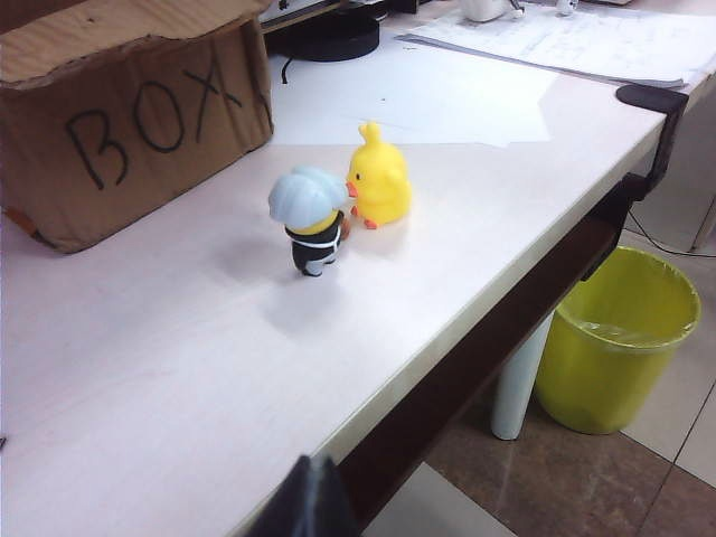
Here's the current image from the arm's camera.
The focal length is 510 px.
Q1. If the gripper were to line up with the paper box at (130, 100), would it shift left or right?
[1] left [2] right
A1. [1]

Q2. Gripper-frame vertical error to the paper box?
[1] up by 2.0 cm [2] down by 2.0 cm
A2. [1]

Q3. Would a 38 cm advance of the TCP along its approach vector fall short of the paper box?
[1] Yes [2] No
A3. [2]

